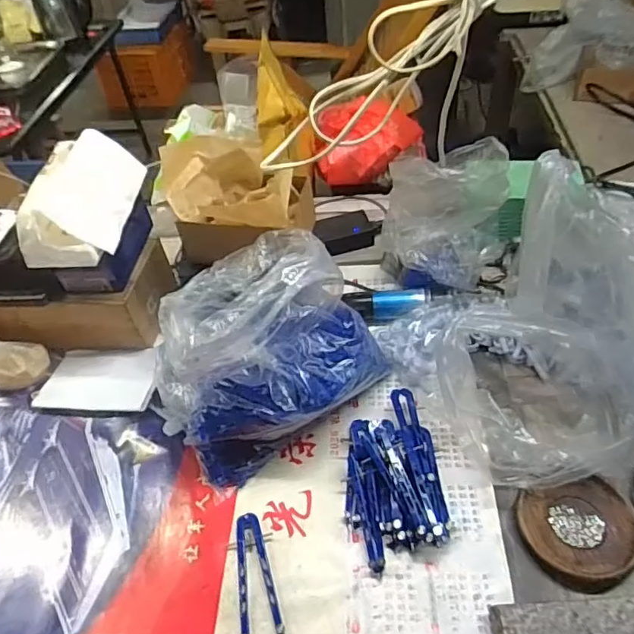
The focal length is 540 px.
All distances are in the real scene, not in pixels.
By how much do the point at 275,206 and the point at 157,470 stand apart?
1.090 ft

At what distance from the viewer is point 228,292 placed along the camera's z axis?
0.613 meters

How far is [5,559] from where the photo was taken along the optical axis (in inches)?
22.73

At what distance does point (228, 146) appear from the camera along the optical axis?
691 millimetres

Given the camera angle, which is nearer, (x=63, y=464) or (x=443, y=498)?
(x=443, y=498)

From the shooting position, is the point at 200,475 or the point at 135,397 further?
the point at 135,397

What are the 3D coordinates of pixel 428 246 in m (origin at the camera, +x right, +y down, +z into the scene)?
(0.148, -0.093, 0.712)

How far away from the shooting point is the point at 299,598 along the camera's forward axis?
516 millimetres

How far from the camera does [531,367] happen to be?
659mm

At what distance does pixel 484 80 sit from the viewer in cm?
209.4

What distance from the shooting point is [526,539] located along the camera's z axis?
0.521 meters

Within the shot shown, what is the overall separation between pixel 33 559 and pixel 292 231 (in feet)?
1.442

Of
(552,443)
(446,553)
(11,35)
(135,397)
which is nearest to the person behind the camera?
(446,553)

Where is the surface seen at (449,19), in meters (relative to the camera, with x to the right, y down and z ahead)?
(0.139, -0.309, 0.561)

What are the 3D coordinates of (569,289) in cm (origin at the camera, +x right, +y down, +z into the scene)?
(29.2, -3.1, 61.9)

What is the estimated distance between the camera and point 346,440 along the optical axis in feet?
2.053

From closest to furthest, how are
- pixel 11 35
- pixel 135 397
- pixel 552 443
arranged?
1. pixel 552 443
2. pixel 135 397
3. pixel 11 35

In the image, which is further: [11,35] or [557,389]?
[11,35]

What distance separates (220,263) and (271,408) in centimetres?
18.2

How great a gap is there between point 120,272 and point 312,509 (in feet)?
1.225

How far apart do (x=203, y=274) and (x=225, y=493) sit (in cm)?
24.6

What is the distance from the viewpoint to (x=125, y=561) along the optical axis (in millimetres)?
559

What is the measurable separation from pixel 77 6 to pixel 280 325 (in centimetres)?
205.8
